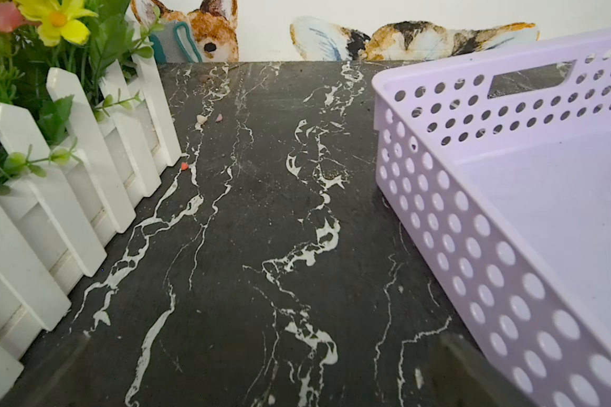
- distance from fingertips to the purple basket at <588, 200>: 268 mm
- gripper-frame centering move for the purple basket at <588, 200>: 222 mm to the right / 48 mm down
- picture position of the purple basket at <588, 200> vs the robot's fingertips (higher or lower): higher
